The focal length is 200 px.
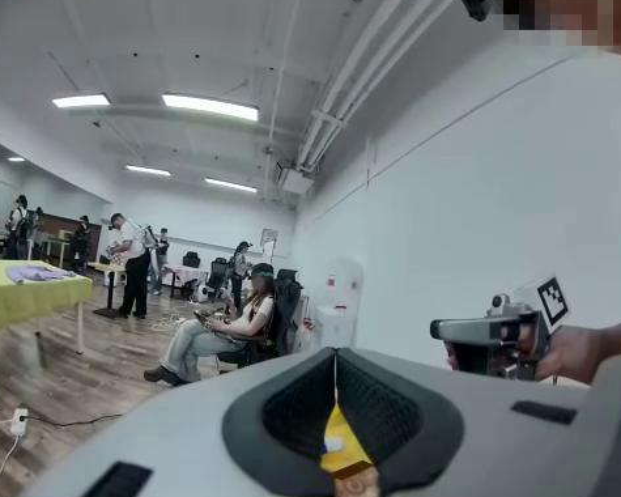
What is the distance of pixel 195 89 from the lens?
7.915 feet

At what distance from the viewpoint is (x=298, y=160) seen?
2982 millimetres

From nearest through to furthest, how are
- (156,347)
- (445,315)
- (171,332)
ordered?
(445,315) < (156,347) < (171,332)

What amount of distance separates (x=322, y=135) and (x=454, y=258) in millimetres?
2196

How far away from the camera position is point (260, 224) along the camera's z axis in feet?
17.29

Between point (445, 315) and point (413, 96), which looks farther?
point (413, 96)

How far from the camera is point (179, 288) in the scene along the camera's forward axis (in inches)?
185.45

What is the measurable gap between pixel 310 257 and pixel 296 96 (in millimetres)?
2619

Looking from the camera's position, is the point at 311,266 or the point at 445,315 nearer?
the point at 445,315

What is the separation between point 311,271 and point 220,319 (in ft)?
6.47

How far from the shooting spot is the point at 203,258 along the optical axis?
16.726 feet

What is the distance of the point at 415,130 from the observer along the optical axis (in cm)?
128.0

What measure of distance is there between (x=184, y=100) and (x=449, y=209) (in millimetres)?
2845

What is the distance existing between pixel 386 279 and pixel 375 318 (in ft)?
1.05

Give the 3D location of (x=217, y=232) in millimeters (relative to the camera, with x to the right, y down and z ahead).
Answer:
(-2505, -447, 5110)

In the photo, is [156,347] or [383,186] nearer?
[383,186]

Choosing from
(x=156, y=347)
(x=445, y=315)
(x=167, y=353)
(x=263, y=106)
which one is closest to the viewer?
(x=445, y=315)

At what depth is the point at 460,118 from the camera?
86.6cm

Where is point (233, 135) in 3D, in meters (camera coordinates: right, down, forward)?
(-1.532, -2.209, 3.483)

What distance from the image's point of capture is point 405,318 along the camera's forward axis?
3.679 ft

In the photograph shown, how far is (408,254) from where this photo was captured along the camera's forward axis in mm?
1214

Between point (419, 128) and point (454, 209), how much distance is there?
0.78 m

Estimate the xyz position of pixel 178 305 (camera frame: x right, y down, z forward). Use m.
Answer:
(-2.814, 1.180, 3.721)
